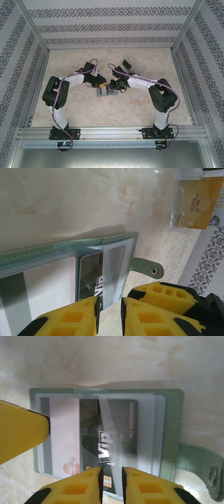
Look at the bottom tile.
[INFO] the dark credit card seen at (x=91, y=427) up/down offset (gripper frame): up 0.014 meters
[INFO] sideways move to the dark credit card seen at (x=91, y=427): left 0.019 meters
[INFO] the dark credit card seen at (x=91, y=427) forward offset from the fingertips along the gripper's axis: 0.041 meters
